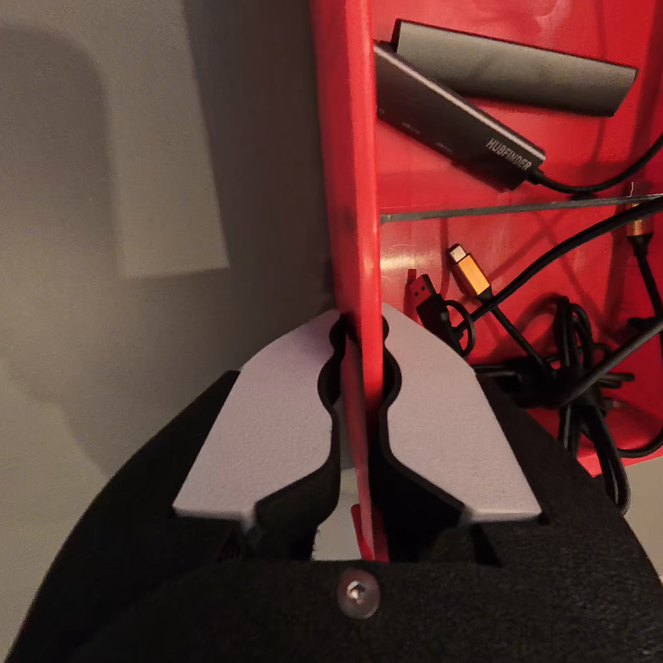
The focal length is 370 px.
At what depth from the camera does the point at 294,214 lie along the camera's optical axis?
17.1 centimetres

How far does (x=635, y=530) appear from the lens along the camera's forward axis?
11.81 inches

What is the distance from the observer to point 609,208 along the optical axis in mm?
197

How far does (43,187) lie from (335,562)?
172 mm

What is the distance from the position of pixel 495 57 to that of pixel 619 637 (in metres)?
0.19

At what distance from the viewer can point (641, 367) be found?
209mm

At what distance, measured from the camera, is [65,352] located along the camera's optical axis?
6.73 inches

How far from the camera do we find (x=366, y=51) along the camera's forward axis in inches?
2.83

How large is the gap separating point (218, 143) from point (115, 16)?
4.9 centimetres

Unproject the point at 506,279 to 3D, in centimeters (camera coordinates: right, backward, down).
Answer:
(10.1, -19.9, -3.0)

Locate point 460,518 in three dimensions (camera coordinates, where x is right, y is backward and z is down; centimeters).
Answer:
(2.3, -6.1, 3.2)

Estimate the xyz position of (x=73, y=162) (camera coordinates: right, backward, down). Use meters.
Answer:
(-0.097, -0.151, -0.065)

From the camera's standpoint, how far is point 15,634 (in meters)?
0.21

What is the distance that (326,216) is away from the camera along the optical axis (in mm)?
173

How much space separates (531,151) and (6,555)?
31.6 centimetres

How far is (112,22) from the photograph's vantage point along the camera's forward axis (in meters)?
0.14

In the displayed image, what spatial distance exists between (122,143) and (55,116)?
22mm

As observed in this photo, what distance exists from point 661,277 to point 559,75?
4.95 inches
